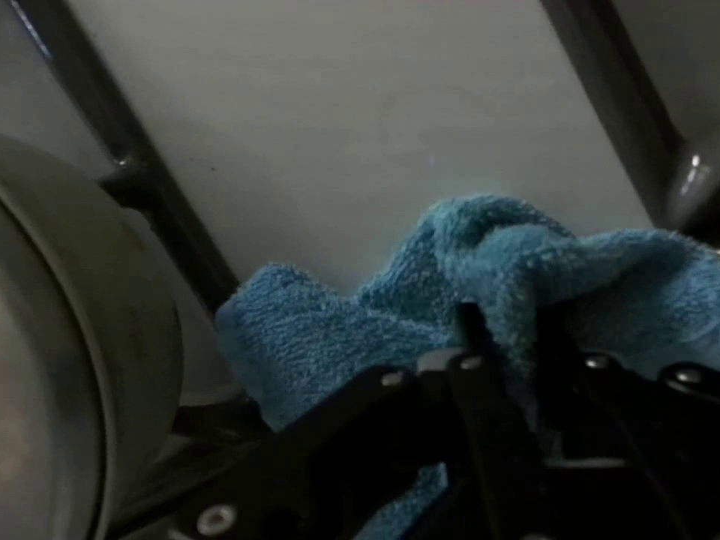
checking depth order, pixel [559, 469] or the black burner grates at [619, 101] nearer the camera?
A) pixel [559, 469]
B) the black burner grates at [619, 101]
A

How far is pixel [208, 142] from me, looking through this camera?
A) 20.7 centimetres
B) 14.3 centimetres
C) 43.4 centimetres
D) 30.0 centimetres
A

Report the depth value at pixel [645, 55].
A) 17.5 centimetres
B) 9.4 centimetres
A

